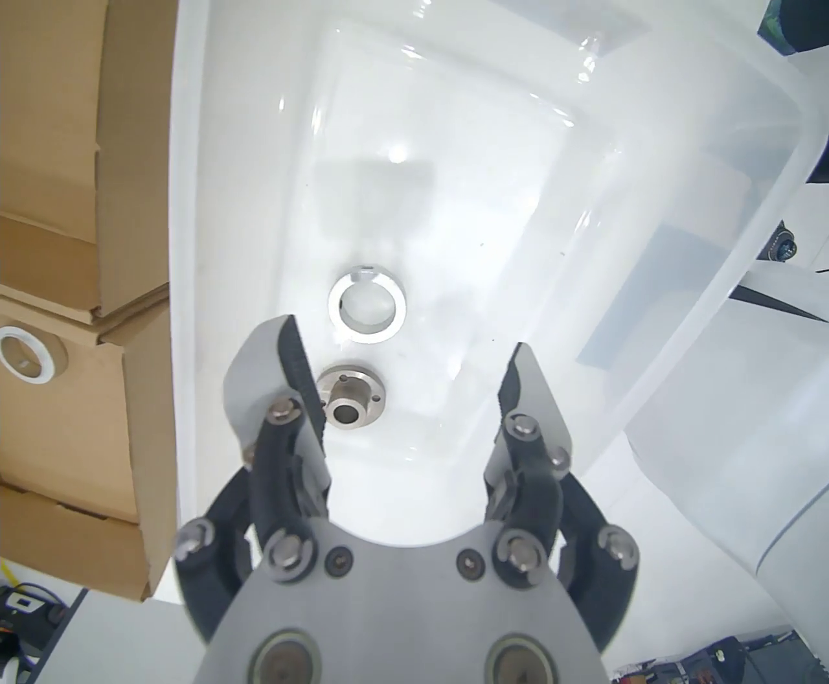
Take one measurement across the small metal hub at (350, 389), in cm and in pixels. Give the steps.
Real span ~ 4.7 cm
Opposite edges: (343, 365), (362, 426)
Span in pixels = sqrt((362 - 343)**2 + (426 - 365)**2) = 64 px
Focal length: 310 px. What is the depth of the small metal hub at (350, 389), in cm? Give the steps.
Depth = focal length * real span / span in pixels = 310 * 4.7 / 64 = 22.8 cm
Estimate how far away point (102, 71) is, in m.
0.096
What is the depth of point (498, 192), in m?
0.180
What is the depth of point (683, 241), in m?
0.194
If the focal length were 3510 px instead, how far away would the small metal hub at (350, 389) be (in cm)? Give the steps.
Depth = focal length * real span / span in pixels = 3510 * 4.7 / 64 = 257.8 cm
